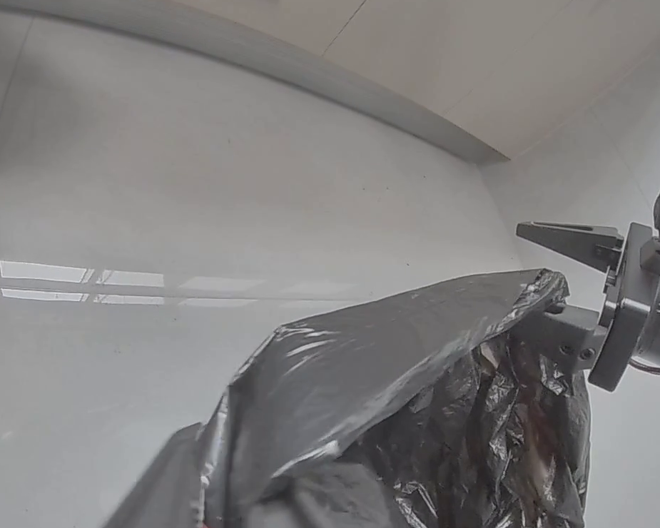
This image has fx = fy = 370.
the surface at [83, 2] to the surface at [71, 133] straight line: 25.0 cm.
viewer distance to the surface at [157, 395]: 31.5 cm.
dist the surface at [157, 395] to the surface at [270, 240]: 25.1 cm.
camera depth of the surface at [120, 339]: 31.0 cm.
